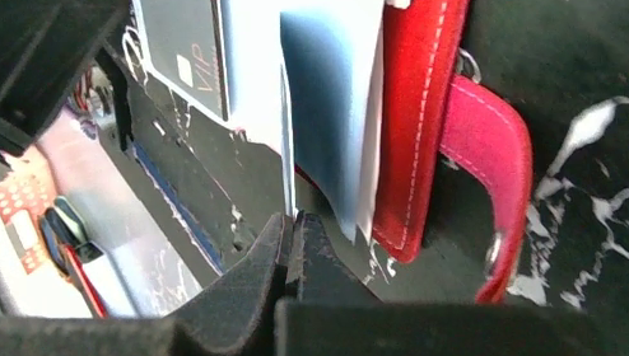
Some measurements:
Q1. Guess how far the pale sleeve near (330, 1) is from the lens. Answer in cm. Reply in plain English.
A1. 13.4cm, roughly.

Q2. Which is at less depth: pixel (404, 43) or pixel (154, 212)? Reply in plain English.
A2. Going with pixel (404, 43).

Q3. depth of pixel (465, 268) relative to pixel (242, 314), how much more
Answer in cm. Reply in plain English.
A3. Roughly 7.0cm.

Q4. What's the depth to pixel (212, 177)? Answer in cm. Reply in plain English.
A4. It's roughly 27.0cm from the lens.

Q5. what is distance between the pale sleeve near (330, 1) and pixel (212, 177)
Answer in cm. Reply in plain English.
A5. I get 15.2cm.

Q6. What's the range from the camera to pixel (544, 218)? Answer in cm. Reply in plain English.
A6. 12.0cm.

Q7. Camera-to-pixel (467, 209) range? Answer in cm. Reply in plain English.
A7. 13.8cm from the camera.

